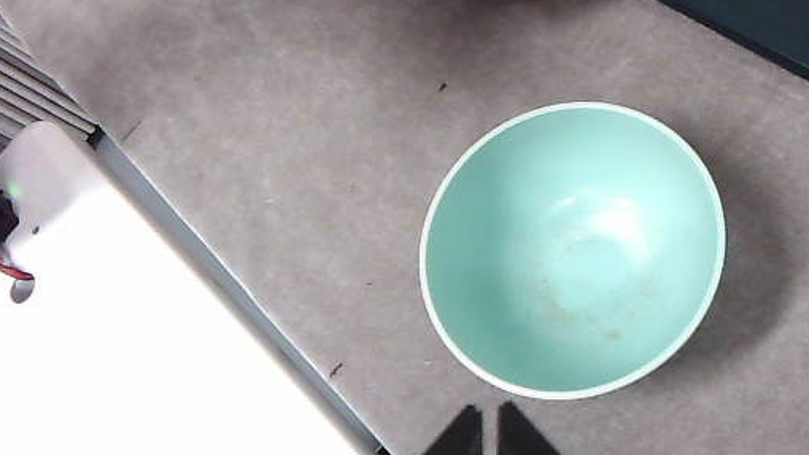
[INFO] the bowl range from camera: 33.2 centimeters
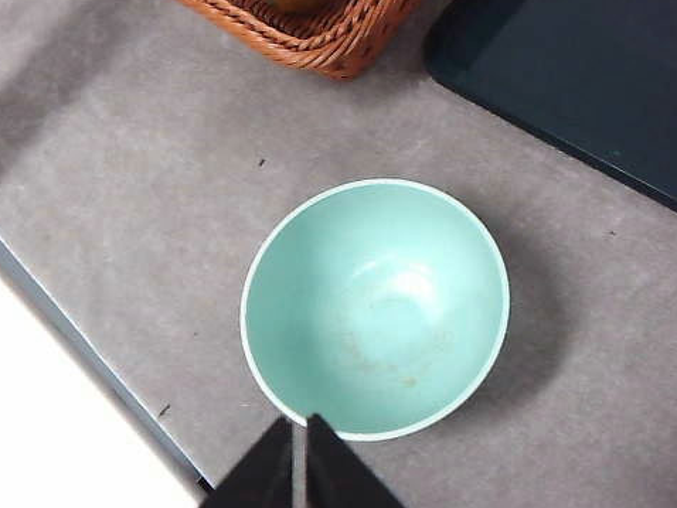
[INFO] the bowl range from camera: 33.4 centimeters
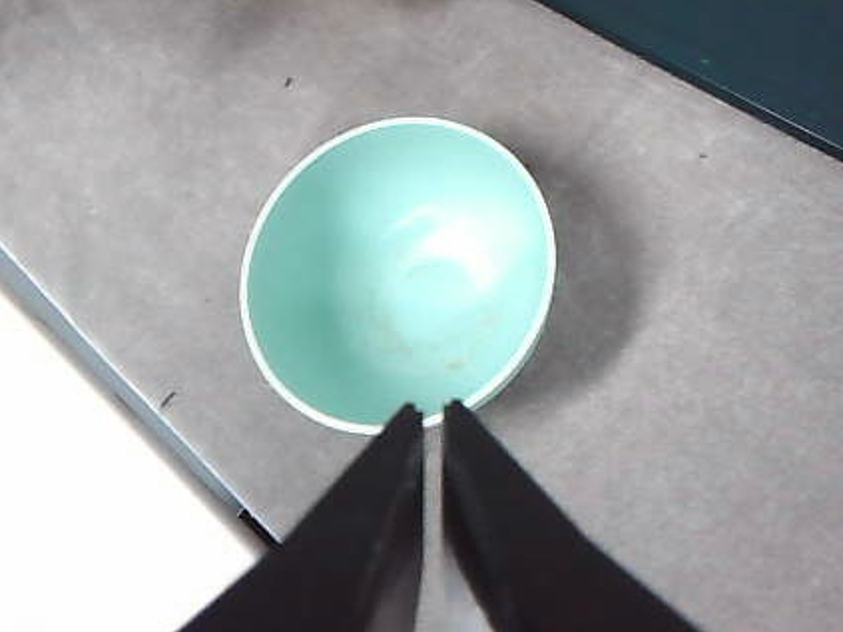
[INFO] the teal bowl range from camera: 38.2 centimeters
